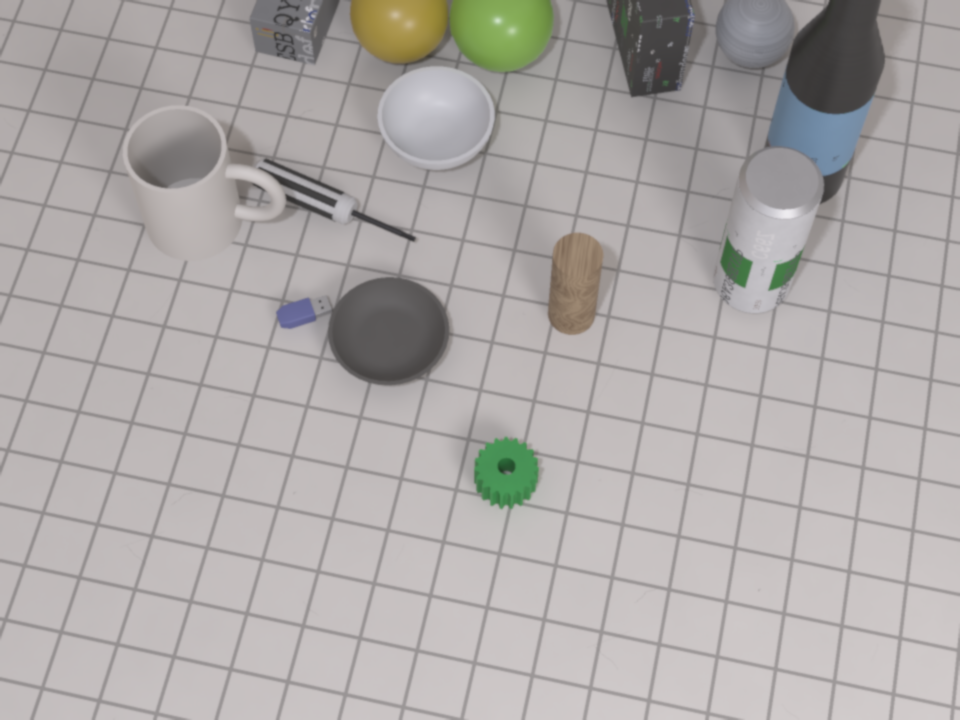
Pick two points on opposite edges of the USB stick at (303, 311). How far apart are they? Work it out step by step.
Actual size ≈ 3.7 cm
Endpoints: (278, 320), (329, 303)
Size in pixels = √((329 − 278)² + (320 − 303)²) = 54 px
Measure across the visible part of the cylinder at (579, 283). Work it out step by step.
Actual size ≈ 3.1 cm
Endpoints: (550, 281), (598, 285)
Size in pixels = √((598 − 550)² + (285 − 281)²) = 48 px
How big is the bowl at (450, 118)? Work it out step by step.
Actual size ≈ 8.1 cm
Endpoints: (378, 118), (493, 118)
Size in pixels = 493 − 378 = 115 px
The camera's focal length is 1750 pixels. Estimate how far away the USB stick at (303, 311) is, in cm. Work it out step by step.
Distance = focal length × actual size / size in pixels = 1750 × 3.7 / 54 = 119.9 cm
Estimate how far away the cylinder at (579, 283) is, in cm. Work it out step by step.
Distance = focal length × actual size / size in pixels = 1750 × 3.1 / 48 = 113.0 cm
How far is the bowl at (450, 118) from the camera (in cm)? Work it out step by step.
Distance = focal length × actual size / size in pixels = 1750 × 8.1 / 115 = 123.3 cm
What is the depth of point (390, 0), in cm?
123.0
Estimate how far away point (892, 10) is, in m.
1.31
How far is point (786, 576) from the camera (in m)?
1.11
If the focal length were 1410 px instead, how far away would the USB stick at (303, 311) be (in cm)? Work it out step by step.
Distance = focal length × actual size / size in pixels = 1410 × 3.7 / 54 = 96.6 cm
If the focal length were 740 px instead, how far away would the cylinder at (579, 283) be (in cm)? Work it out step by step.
Distance = focal length × actual size / size in pixels = 740 × 3.1 / 48 = 47.8 cm
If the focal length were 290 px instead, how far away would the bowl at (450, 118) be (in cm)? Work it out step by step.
Distance = focal length × actual size / size in pixels = 290 × 8.1 / 115 = 20.4 cm
